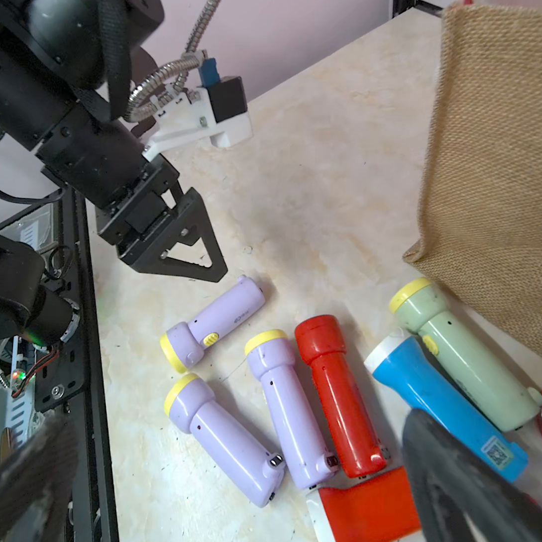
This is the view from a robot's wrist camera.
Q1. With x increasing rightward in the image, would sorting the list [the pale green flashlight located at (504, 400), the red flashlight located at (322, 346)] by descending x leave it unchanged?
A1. yes

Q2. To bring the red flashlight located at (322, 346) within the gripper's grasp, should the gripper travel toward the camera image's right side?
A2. yes

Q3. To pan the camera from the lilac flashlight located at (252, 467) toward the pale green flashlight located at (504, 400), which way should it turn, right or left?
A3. right

